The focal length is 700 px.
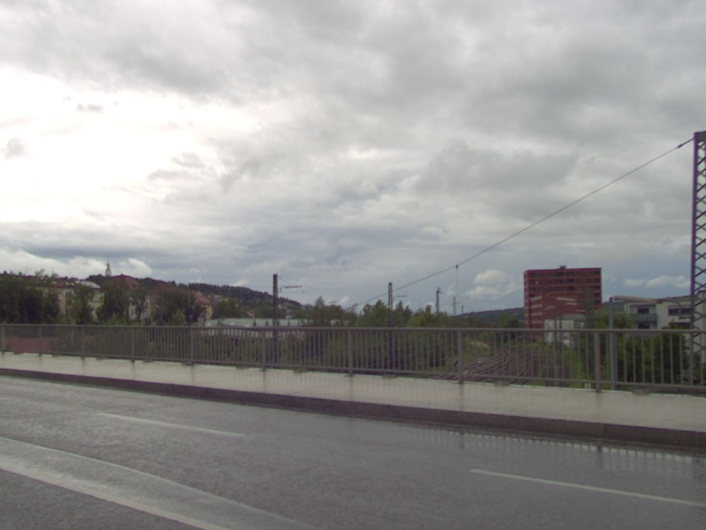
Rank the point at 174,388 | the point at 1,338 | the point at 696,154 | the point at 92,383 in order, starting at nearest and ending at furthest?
the point at 174,388
the point at 92,383
the point at 1,338
the point at 696,154

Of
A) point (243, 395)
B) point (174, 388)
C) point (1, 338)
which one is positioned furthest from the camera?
point (1, 338)

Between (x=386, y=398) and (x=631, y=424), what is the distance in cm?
388

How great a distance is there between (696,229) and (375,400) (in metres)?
18.5

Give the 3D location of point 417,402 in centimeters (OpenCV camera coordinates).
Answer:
(99, 211, 1123)

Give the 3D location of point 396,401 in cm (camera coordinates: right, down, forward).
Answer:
(69, 214, 1142)

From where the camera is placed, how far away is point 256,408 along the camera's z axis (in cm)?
1191

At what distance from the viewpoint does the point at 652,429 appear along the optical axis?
29.0 ft

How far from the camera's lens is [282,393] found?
12.2 metres

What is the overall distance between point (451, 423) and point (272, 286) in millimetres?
66091

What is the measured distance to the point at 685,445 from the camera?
8534 mm

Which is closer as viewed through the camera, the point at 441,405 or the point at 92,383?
the point at 441,405

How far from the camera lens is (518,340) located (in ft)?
42.5

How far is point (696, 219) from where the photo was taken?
25806 millimetres

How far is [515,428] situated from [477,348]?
3735 millimetres

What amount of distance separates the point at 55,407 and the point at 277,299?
64718 millimetres

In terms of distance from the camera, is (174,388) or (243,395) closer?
(243,395)

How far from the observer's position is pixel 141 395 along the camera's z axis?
14054 mm

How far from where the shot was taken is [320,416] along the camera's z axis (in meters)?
11.4

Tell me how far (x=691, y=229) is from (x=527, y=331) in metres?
16.0

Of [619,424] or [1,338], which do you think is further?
[1,338]

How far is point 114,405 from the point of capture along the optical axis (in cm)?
1143

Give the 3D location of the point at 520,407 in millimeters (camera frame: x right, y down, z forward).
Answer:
(2370, 2022, 10498)
